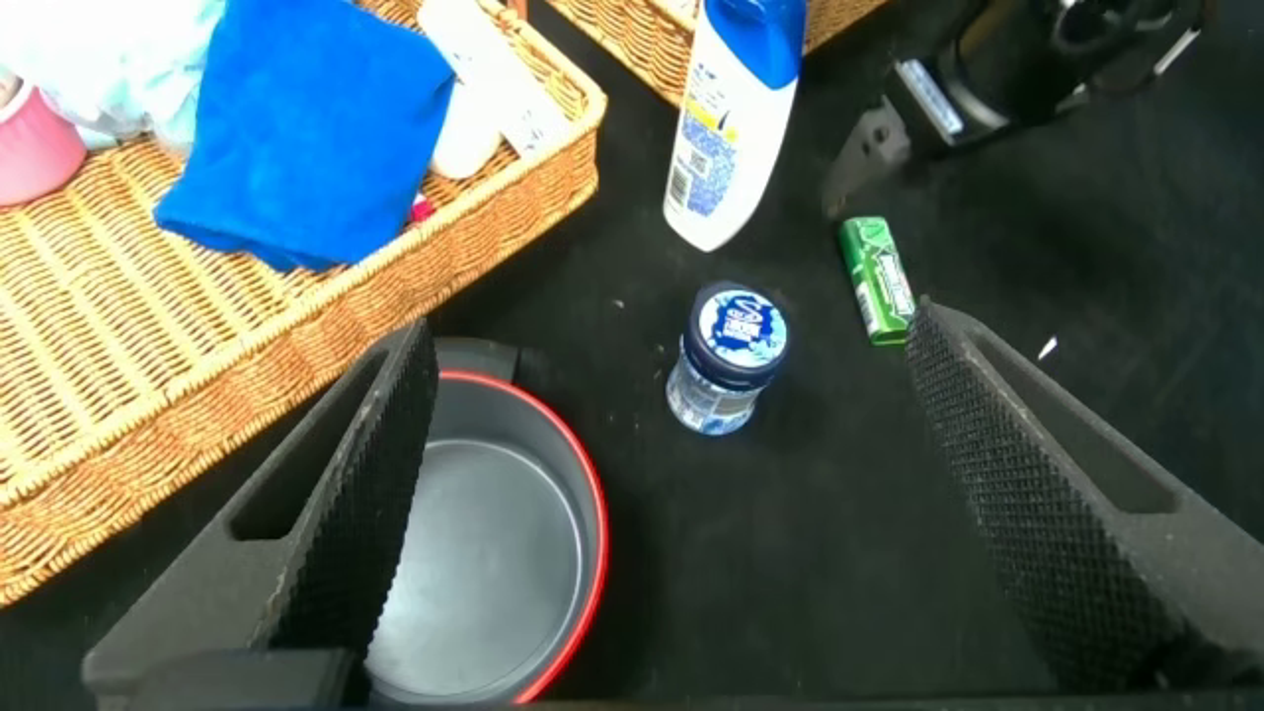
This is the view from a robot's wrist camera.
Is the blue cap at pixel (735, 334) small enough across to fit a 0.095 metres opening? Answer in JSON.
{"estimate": true}

